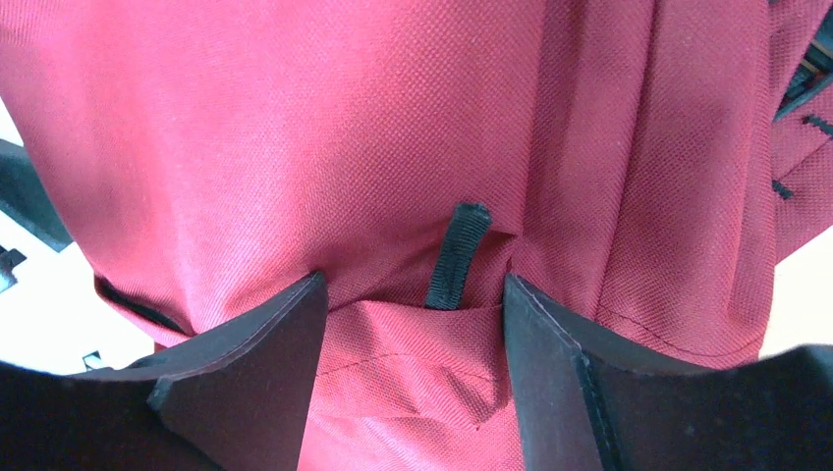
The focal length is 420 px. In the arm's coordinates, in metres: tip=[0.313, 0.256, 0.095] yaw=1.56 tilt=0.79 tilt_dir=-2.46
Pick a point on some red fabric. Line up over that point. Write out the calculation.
Red fabric: pixel (264, 137)
Spot straight below the gripper: (395, 284)
Gap right in the image: about -0.033 m
Gap up in the image: about 0.052 m
Image right, in the arm's axes = (cos(yaw), sin(yaw)) = (cos(1.56), sin(1.56)) = (0.011, 1.000)
Image up, in the arm's axes = (-sin(yaw), cos(yaw)) = (-1.000, 0.011)
Move = gap right * image right + gap up * image up = -0.033 * (0.011, 1.000) + 0.052 * (-1.000, 0.011) = (-0.052, -0.032) m
Target = tip + move = (0.313, 0.256) + (-0.052, -0.032) = (0.261, 0.224) m
Distance to move = sqrt((-0.052)^2 + (-0.032)^2) = 0.061 m
Lined up to begin with (within 0.02 m)? 0.061 >= 0.02, so no
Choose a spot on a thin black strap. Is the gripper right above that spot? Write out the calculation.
Thin black strap: pixel (470, 221)
Spot straight below the gripper: (395, 284)
Gap right in the image: about 0.026 m
Gap up in the image: about 0.026 m
Image right, in the arm's axes = (cos(yaw), sin(yaw)) = (cos(1.56), sin(1.56)) = (0.011, 1.000)
Image up, in the arm's axes = (-sin(yaw), cos(yaw)) = (-1.000, 0.011)
Move = gap right * image right + gap up * image up = 0.026 * (0.011, 1.000) + 0.026 * (-1.000, 0.011) = (-0.026, 0.026) m
Target = tip + move = (0.313, 0.256) + (-0.026, 0.026) = (0.287, 0.282) m
Distance to move = sqrt((-0.026)^2 + 0.026^2) = 0.037 m
Lined up (within 0.02 m)? 0.037 >= 0.02, so no
